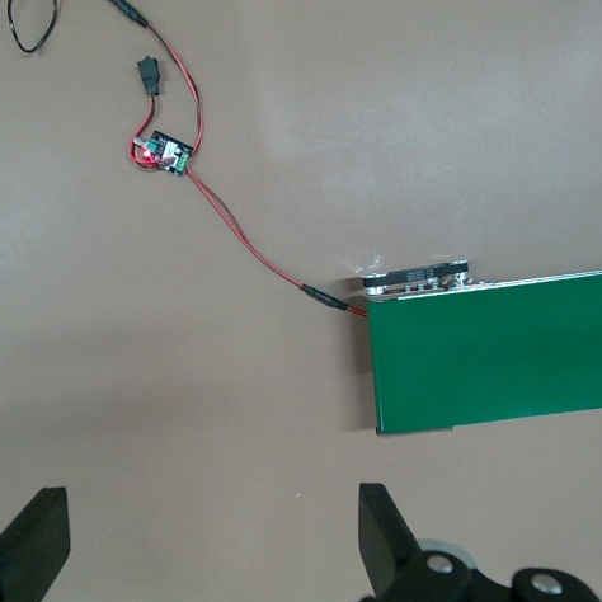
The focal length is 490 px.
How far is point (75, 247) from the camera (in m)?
0.583
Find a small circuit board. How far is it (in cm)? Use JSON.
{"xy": [169, 151], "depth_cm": 55.4}
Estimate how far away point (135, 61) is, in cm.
54.8
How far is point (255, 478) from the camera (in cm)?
62.7
